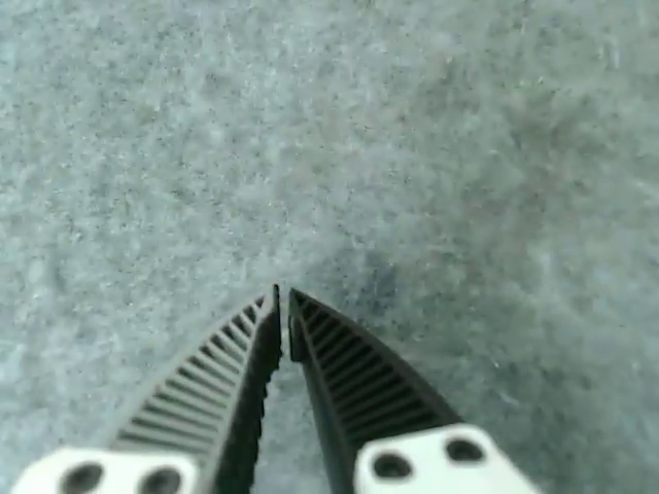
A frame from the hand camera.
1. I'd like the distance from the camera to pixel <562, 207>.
That's 152 mm.
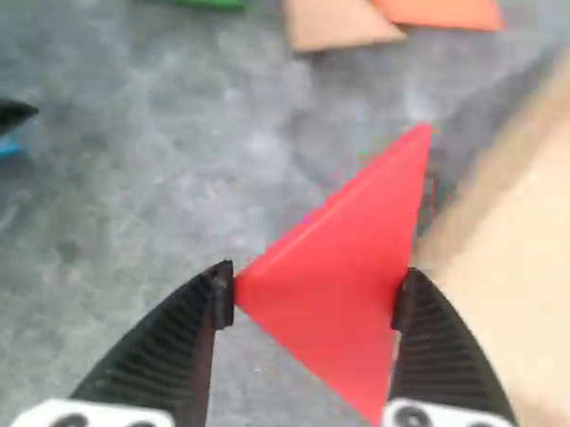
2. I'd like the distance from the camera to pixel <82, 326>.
That's 157 mm.
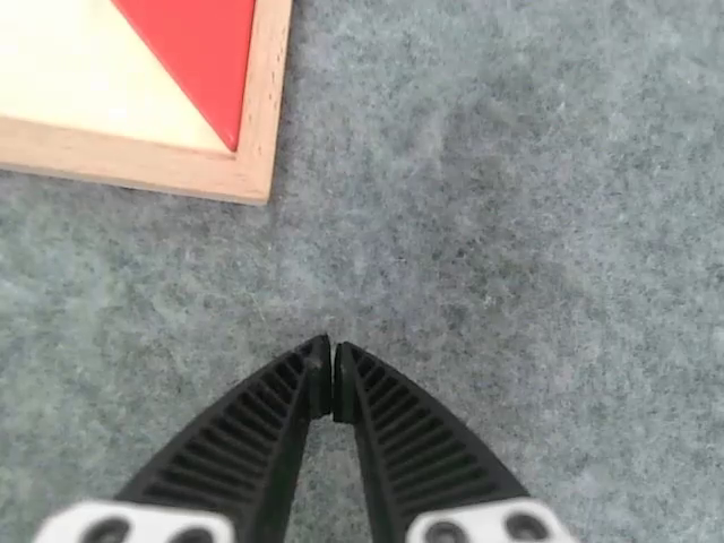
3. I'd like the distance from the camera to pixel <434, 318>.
That's 150 mm.
